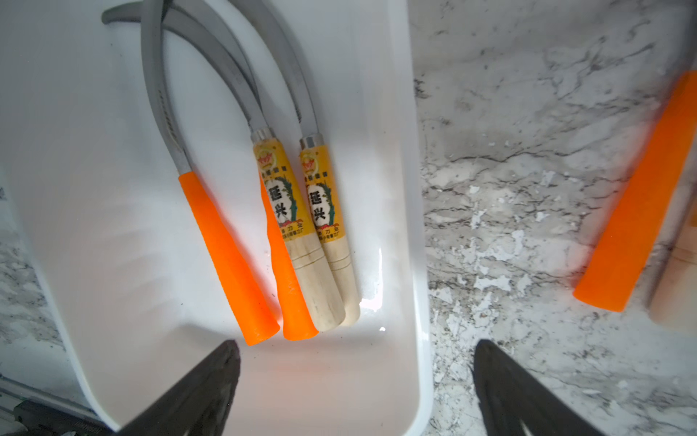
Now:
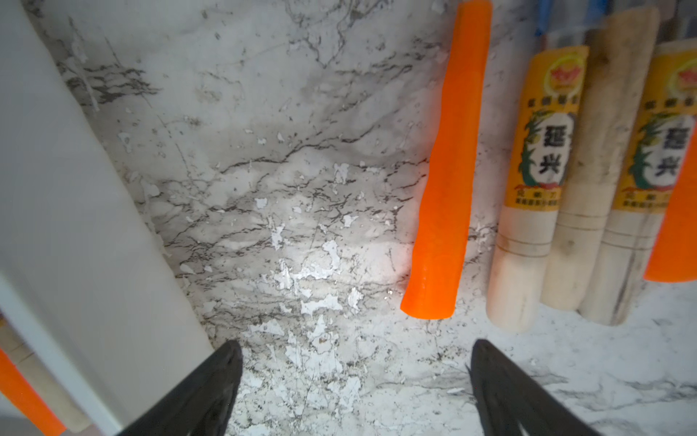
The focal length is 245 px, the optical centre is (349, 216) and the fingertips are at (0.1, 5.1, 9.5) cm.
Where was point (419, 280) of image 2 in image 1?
[600, 275]
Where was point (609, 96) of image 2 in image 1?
out of view
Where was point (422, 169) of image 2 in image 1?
[615, 186]
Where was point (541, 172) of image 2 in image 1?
out of view
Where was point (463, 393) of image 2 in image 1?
[598, 396]
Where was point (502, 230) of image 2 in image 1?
[684, 246]
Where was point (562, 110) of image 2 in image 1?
out of view
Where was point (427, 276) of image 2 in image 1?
[607, 273]
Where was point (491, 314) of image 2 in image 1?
[659, 319]
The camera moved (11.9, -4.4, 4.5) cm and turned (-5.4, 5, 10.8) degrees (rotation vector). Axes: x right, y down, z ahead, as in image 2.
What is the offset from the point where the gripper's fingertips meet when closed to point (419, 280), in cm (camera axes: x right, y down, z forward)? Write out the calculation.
In image 1: (600, 275)
Lens distortion: small
Without the rotation = (600, 275) rotated by (5.4, -5, -10.8) degrees = (562, 206)
Disparity in x = 562 − 419 = 143 px
Pixels from centre = 562 − 349 = 213 px
Depth = (focal length × move right − pixels from centre × move ahead) / disparity = (245 × 11.9 − 213 × 4.5) / 143 = (2915.5 − 958.5) / 143 = 1957 / 143 = 13.7 cm
Right of the camera ≈ 3.9 cm
Down from the camera ≈ 3.3 cm
From the fingertips = (right, down, depth) − fingertips = (3.9, 3.3, 13.7) − (0.1, 5.1, 9.5) = (3.8, -1.8, 4.2) cm
Between the fingers? no
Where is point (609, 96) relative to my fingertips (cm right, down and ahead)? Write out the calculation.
In image 1: out of view, so can't triangulate
Depth by eye ≈ 10.2 cm
Right of the camera ≈ 10.9 cm
Down from the camera ≈ -4.7 cm
From the fingertips = (right, down, depth) − fingertips = (10.9, -4.7, 10.2) − (0.1, 5.1, 9.5) = (10.8, -9.8, 0.7) cm
Between the fingers? no
